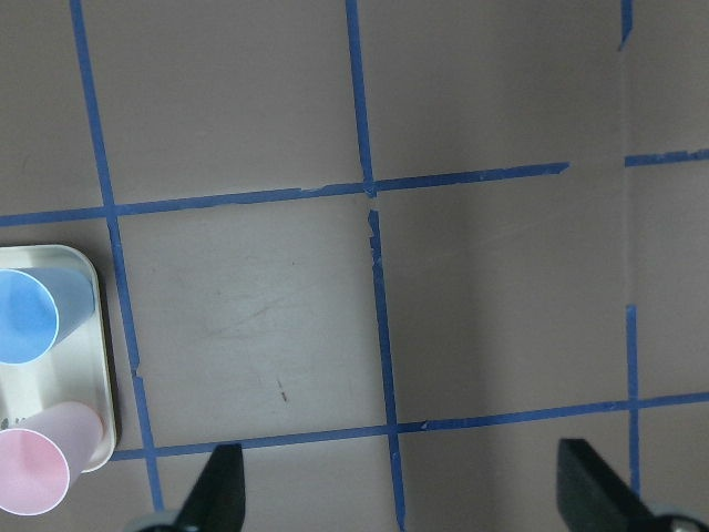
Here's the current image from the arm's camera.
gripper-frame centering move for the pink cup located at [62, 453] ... left: 25.4cm, then down: 12.2cm
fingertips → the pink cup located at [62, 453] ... 37.1cm
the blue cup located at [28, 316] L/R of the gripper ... left
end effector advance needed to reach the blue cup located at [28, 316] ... 29.9cm
